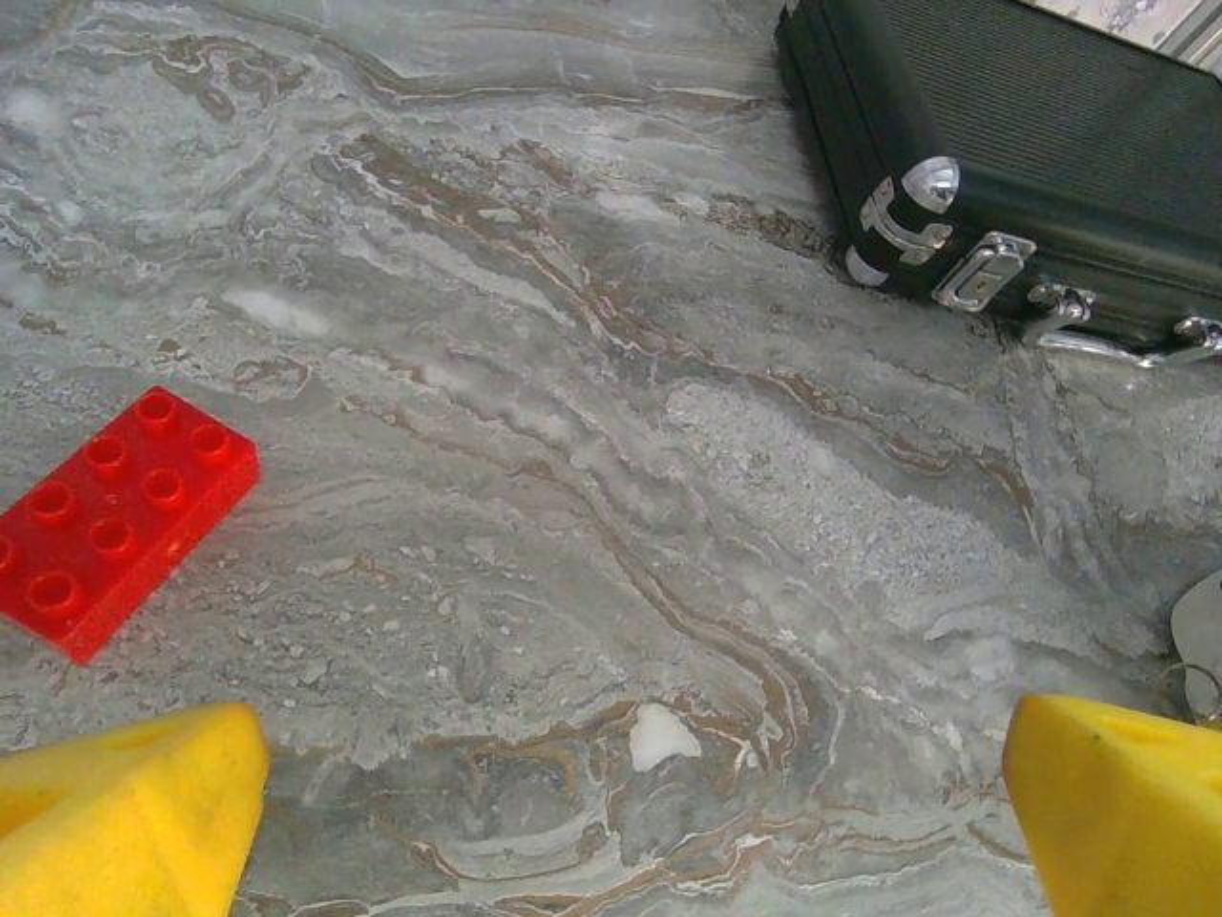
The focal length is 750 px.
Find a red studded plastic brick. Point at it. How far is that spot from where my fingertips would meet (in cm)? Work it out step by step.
Where the fingertips would meet: at (630, 741), depth: about 9.3 cm
Red studded plastic brick: at (115, 516), depth: about 17.6 cm
Forward = object depth - fingertip depth = 17.6 - 9.3 = 8.3 cm
Right of the fingertips: about -12.1 cm
Down from the fingertips: about -2.1 cm
Total distance = sqrt(forward^2 + right^2 + down^2) = sqrt(8.3^2 + (-12.1)^2 + (-2.1)^2) = 14.8 cm
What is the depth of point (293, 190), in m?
0.270
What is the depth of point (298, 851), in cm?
17.4
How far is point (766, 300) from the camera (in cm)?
32.4
